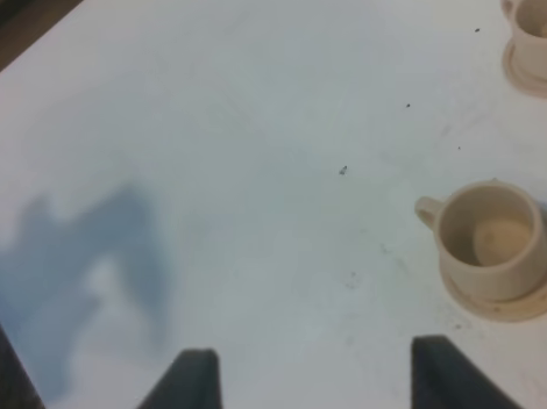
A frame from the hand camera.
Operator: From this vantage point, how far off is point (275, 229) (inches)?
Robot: Around 19.1 in.
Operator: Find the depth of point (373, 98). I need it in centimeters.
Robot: Somewhere near 52.0 cm.
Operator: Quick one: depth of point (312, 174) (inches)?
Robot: I'd estimate 19.7 in.
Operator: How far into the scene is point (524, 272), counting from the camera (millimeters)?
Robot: Around 362 mm.
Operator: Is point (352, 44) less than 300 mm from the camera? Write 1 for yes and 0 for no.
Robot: 0
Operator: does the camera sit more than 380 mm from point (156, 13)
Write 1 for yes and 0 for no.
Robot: 1
